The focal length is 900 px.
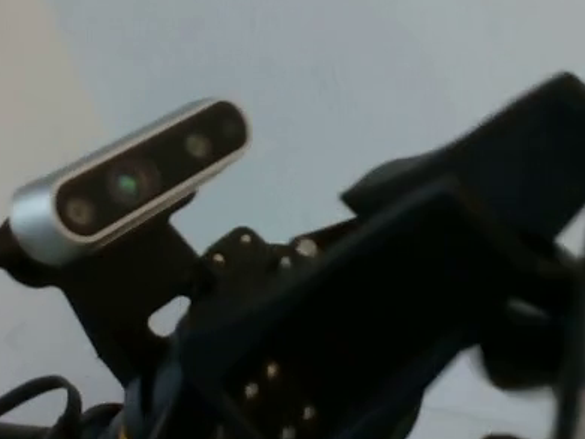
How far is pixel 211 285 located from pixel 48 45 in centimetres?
95.3

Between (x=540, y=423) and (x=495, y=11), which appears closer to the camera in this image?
(x=495, y=11)

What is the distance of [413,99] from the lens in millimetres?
760

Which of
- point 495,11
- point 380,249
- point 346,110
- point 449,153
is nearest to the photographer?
point 380,249

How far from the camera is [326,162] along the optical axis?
0.86 meters

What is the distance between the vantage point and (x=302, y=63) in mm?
830

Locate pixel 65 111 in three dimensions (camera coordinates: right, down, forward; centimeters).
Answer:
(-28.9, -13.7, 114.3)

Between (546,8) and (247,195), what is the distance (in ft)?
1.31

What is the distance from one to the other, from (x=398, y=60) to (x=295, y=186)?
7.72 inches

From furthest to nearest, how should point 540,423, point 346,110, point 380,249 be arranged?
1. point 540,423
2. point 346,110
3. point 380,249

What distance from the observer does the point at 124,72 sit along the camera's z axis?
1.04 m

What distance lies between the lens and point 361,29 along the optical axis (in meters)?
0.77

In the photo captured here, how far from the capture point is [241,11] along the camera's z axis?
2.813 ft

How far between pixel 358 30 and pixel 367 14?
0.02 metres

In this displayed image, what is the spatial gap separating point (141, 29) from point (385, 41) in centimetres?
32.8

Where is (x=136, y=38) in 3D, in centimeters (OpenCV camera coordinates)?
(-16.9, -19.7, 98.8)

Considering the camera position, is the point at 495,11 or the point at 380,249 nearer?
the point at 380,249

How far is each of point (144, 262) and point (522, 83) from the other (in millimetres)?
500

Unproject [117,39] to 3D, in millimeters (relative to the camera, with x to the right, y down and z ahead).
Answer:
(-196, -201, 1014)

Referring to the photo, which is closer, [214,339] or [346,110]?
[214,339]

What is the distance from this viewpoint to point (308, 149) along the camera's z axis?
870 mm

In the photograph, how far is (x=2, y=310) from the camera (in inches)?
49.70

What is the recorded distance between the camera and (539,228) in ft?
0.68
